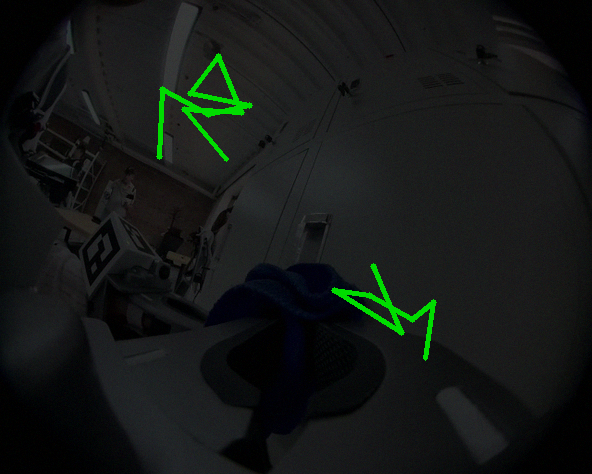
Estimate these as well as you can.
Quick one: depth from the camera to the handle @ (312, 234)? 144 mm
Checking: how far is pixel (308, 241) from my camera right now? 144 mm
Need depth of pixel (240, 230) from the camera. 291 mm
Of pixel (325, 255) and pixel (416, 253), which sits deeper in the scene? pixel (325, 255)
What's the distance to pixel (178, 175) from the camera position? 3349 mm
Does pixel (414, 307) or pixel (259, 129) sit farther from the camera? pixel (259, 129)
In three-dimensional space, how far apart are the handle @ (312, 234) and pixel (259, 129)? 2425 mm
